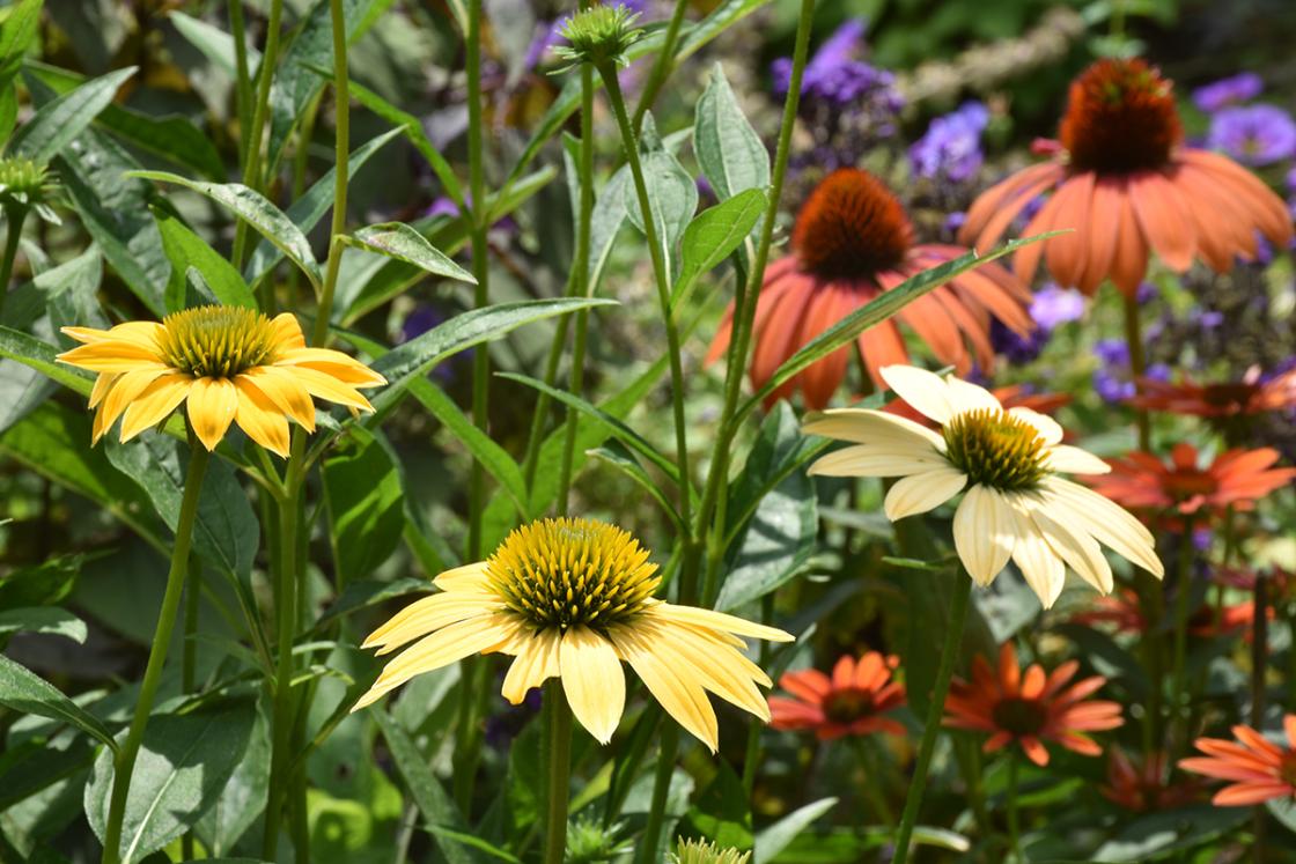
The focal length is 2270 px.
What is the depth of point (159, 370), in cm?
43.8
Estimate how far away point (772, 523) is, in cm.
58.0
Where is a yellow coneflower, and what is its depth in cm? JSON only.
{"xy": [579, 630], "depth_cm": 44.8}
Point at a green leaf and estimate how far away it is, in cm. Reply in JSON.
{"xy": [881, 314], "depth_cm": 50.1}
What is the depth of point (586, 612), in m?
0.45
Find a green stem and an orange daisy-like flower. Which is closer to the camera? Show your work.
Green stem: at (661, 281), depth ≈ 51.5 cm
Orange daisy-like flower: at (855, 274), depth ≈ 70.3 cm
Compare the depths: 51.5 < 70.3
Closer to the camera: green stem
